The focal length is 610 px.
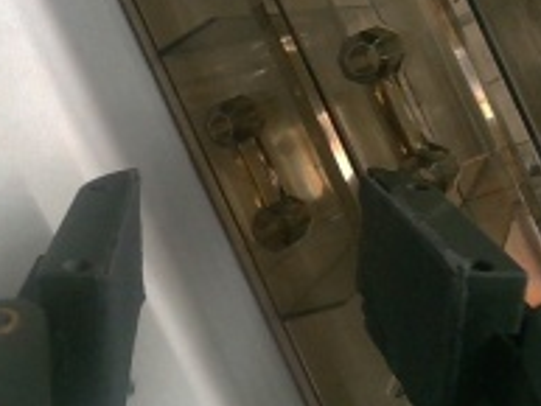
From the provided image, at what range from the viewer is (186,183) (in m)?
0.145

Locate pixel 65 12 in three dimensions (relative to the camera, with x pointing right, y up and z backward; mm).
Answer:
(-45, 42, -129)

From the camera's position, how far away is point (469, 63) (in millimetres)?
116

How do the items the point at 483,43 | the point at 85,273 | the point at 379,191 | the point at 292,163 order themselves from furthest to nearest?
the point at 292,163
the point at 483,43
the point at 379,191
the point at 85,273

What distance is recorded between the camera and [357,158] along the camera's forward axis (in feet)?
0.426

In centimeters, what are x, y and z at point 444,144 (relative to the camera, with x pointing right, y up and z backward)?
(3.3, 1.2, -12.3)

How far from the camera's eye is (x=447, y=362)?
0.077 metres

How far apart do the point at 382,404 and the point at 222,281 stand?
0.049 meters

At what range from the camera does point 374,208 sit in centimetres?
9.5

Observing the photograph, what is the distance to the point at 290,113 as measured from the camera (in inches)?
5.30

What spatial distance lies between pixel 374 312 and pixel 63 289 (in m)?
0.050

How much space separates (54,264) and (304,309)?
0.089 m

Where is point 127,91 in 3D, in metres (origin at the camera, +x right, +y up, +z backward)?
(-0.033, 0.026, -0.138)

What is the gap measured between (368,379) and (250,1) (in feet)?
0.298

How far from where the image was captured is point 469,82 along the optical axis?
11.7 centimetres

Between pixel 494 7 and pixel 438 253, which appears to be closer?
pixel 438 253

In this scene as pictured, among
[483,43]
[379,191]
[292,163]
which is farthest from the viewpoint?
[292,163]

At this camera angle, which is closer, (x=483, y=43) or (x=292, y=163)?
(x=483, y=43)

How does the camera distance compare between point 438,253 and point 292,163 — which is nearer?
point 438,253

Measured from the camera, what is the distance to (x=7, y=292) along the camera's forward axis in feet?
0.322

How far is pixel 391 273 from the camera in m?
0.090

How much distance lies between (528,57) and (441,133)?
0.020 m

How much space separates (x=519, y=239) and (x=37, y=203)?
9.1 cm
